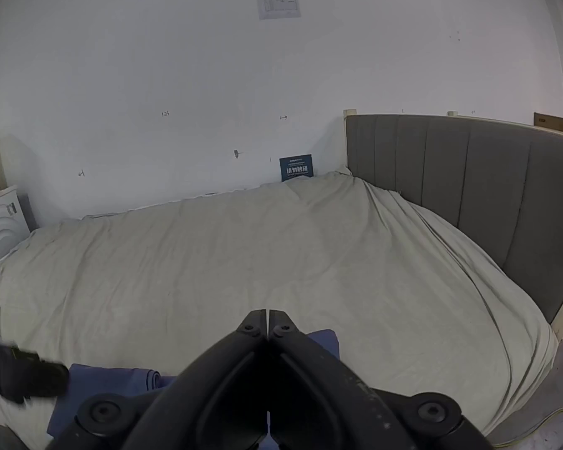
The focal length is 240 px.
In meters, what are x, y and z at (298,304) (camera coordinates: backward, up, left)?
(-0.424, -0.146, -0.032)

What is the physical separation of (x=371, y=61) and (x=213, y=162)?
1.054m

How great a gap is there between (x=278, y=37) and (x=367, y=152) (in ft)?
2.463

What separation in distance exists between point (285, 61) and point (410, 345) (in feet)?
4.114

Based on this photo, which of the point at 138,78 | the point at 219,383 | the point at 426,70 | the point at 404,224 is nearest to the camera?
the point at 219,383

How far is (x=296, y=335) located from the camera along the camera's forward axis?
0.088 metres

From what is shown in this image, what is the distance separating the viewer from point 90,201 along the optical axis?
44.60 inches

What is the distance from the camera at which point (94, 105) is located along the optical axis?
92.6 cm

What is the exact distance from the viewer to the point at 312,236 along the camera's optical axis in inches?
24.56

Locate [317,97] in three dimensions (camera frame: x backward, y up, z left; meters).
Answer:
(-1.115, 0.664, -0.193)

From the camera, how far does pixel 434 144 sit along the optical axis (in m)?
0.512

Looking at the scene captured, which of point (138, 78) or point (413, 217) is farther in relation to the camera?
point (138, 78)

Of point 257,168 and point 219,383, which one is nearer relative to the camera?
point 219,383

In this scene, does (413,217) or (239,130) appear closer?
(413,217)

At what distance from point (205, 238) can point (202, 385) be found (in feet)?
2.205

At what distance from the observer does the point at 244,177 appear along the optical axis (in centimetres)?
123.3

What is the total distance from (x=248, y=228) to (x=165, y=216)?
17.29 inches

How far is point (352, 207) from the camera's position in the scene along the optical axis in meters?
0.736

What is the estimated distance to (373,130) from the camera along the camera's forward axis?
832mm

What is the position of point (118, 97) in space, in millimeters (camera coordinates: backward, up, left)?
(-943, 671, 868)

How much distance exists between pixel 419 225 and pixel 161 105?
48.79 inches

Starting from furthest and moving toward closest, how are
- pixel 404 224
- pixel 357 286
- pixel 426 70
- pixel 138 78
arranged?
pixel 426 70 > pixel 138 78 > pixel 404 224 > pixel 357 286

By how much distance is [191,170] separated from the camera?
117.4cm
